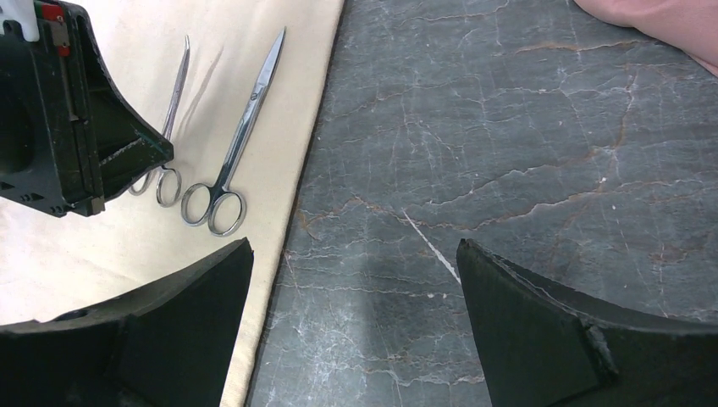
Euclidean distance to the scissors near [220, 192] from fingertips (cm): 14.0
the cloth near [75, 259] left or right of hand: left
